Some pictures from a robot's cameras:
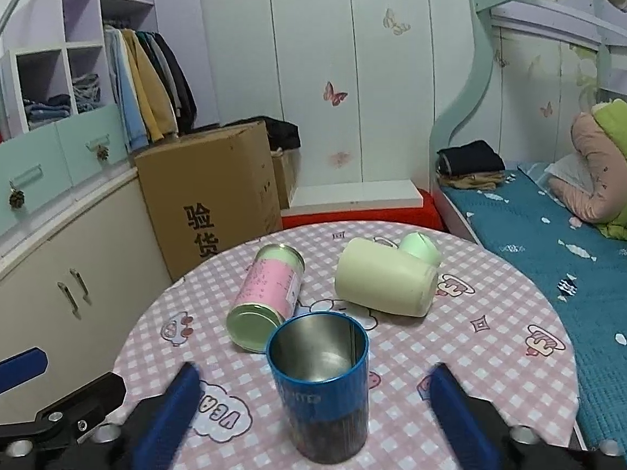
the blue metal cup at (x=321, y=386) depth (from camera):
18.7 centimetres
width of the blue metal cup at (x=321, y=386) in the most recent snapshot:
5.8 centimetres
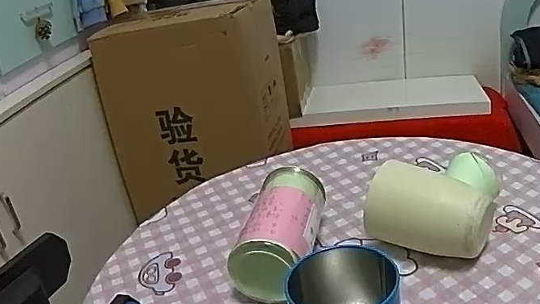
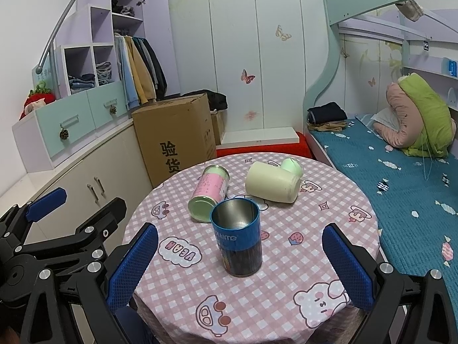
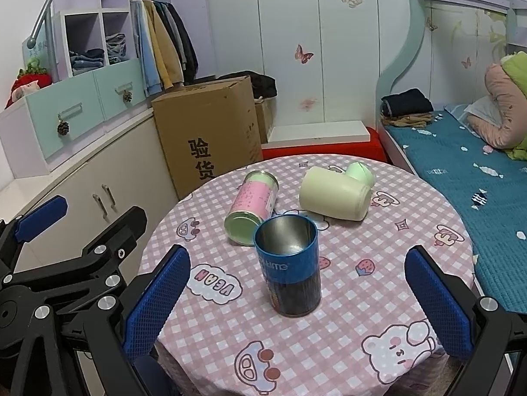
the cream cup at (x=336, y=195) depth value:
41.3 centimetres
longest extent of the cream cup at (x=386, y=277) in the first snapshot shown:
11.1 centimetres
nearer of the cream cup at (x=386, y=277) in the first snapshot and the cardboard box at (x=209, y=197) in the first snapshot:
The cream cup
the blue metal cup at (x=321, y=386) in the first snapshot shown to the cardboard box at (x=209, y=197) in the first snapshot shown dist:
104.9 centimetres
